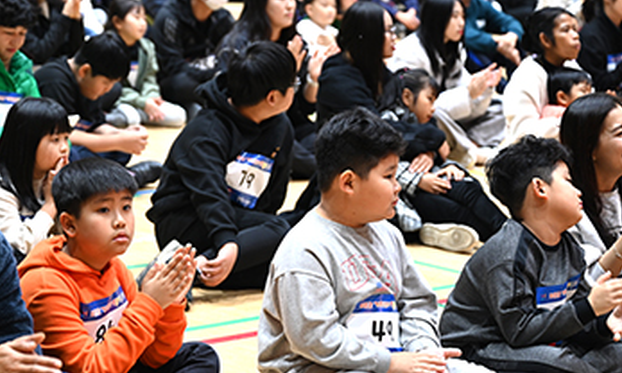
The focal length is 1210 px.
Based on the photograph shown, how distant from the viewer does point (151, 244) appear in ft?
18.2

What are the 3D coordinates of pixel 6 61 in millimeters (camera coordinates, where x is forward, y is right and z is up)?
(5476, -1391, 570)

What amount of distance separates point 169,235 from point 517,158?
171 centimetres

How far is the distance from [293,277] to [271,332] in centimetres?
22

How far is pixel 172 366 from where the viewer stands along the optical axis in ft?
10.7

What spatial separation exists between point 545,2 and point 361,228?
8.78 m

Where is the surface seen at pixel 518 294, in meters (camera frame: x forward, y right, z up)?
(3.52, 0.60, -0.31)

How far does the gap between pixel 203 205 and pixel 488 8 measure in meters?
5.88

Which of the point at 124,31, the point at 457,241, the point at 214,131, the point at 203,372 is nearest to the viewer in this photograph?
the point at 203,372

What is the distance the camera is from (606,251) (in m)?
3.91

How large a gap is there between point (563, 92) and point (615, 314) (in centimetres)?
314

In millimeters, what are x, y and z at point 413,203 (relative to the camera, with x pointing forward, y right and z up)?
(5910, 495, -83)

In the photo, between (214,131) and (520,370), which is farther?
(214,131)

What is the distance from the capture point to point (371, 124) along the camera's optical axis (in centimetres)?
344

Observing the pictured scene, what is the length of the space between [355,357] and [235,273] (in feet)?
5.62

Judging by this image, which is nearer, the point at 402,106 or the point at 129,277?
the point at 129,277

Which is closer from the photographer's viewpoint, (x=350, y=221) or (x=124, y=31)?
(x=350, y=221)

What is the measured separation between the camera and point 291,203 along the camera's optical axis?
6.34m

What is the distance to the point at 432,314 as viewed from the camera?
3.54 metres

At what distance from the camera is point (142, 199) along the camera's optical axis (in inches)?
251

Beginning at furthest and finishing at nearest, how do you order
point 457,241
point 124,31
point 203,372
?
point 124,31 > point 457,241 > point 203,372

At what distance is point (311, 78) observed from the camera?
22.5 feet

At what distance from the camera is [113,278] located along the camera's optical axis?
3230 millimetres
